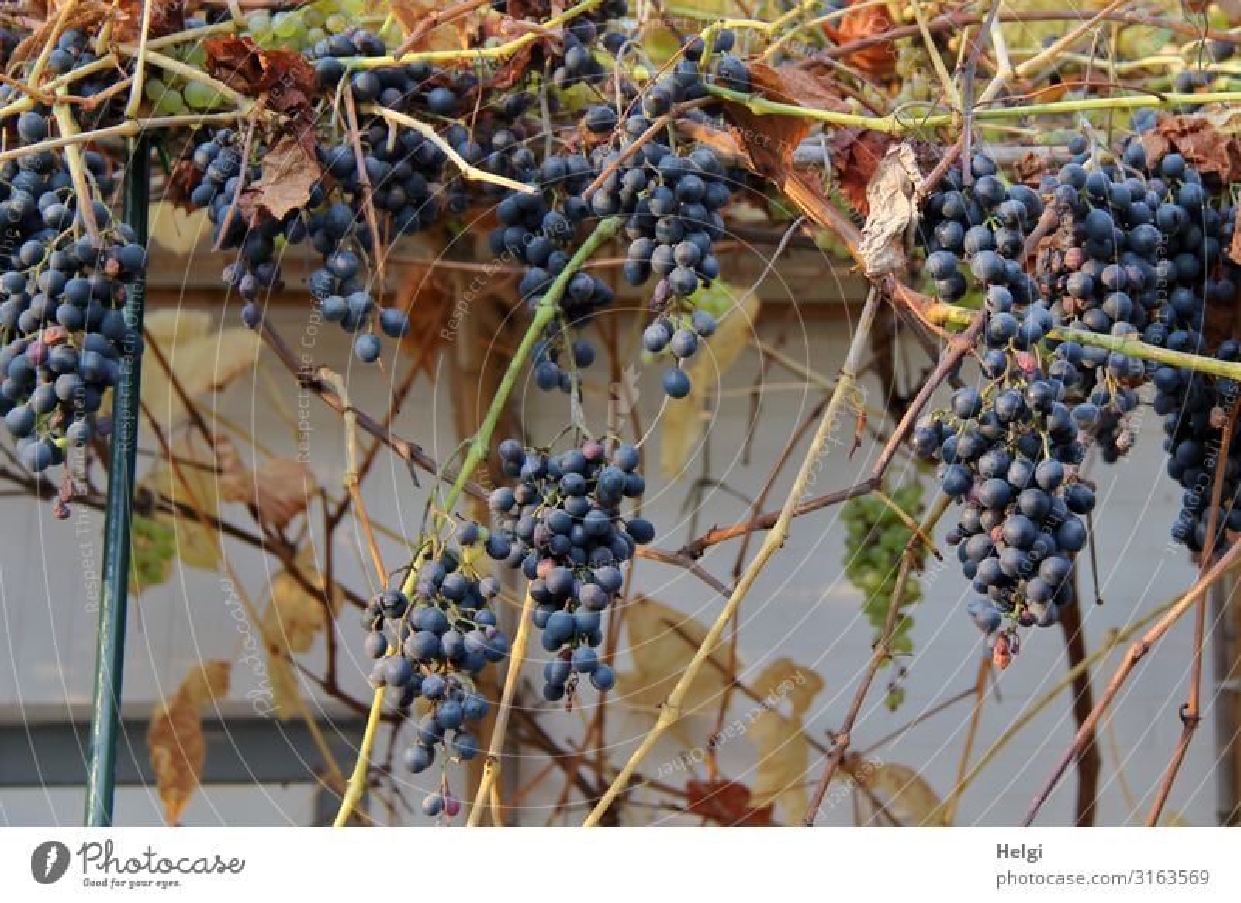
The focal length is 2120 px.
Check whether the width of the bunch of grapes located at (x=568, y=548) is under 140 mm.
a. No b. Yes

b.

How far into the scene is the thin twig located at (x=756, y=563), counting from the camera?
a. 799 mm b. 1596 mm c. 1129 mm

c.

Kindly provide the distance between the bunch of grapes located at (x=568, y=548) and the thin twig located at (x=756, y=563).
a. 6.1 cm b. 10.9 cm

b.

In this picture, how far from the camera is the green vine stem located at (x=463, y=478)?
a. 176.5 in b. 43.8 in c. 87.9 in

b.

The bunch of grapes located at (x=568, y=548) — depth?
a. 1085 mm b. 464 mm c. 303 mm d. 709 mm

a.

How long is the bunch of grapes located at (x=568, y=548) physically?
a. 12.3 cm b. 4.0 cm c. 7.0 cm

a.

